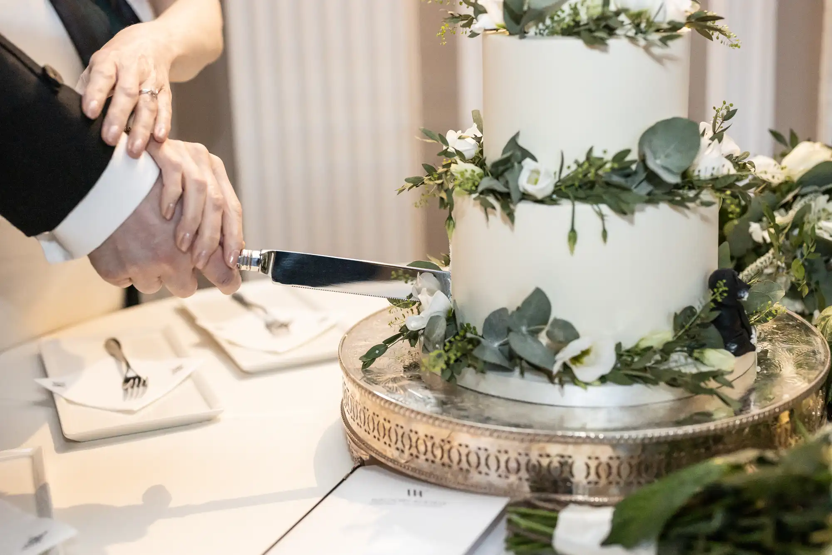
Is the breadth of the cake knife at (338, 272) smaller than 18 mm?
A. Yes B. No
B
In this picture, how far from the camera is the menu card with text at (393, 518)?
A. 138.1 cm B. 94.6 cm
B
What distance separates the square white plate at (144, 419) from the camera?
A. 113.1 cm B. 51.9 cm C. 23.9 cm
A
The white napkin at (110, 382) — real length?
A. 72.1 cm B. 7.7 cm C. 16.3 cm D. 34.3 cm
C
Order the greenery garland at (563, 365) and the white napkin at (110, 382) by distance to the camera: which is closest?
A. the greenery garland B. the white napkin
A
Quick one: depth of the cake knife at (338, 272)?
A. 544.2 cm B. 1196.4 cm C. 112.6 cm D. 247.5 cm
C
